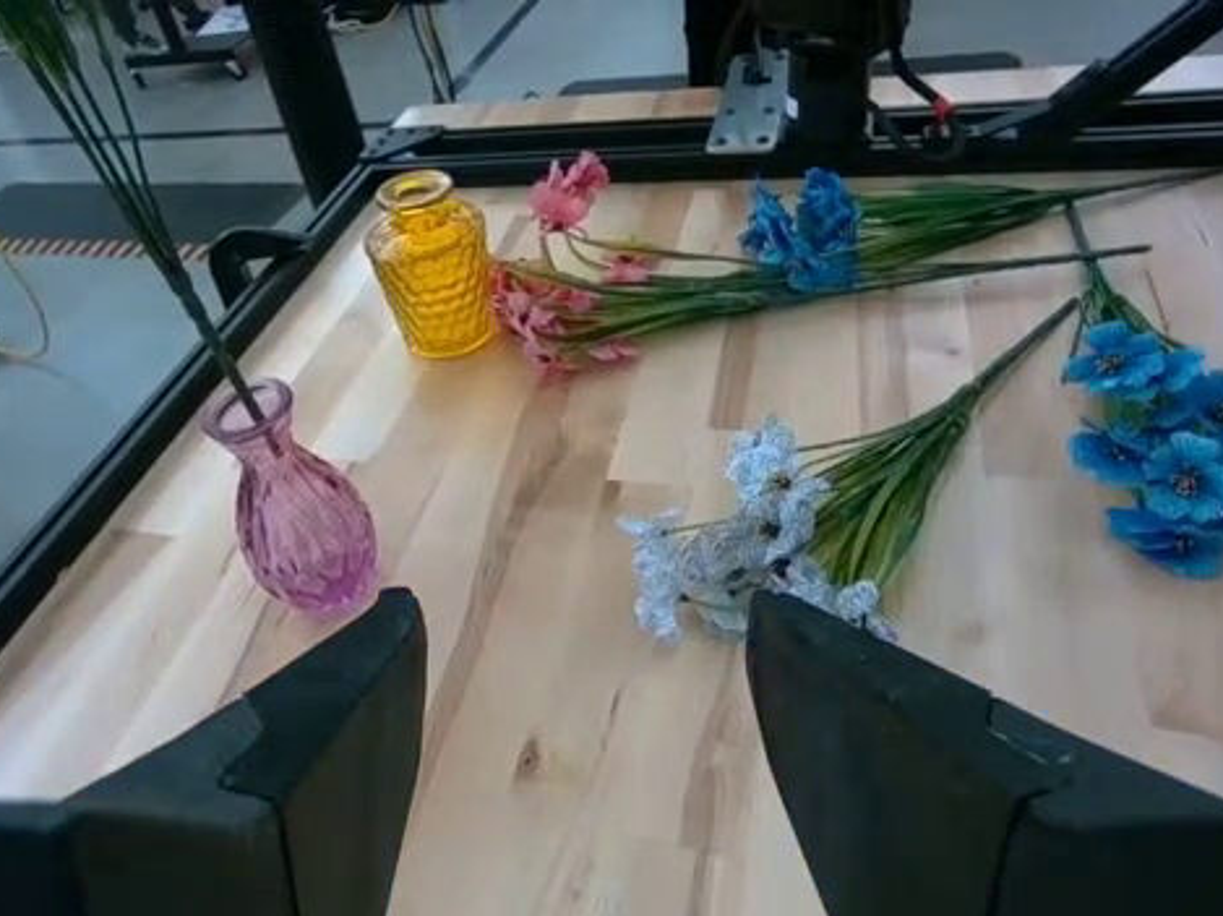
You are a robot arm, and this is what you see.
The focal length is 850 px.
When handing tools across in bottom-to-top image order, which of the pink vase at (x=301, y=512) or the yellow vase at (x=428, y=244) passes over last?
Answer:
The yellow vase
If detections are sorted by top-left-origin y in descending order, which comes first, the pink vase at (x=301, y=512) or the yellow vase at (x=428, y=244)?
Answer:
The pink vase
Is the yellow vase at (x=428, y=244) closer to the image's left edge than to its right edge?
Answer:
Yes
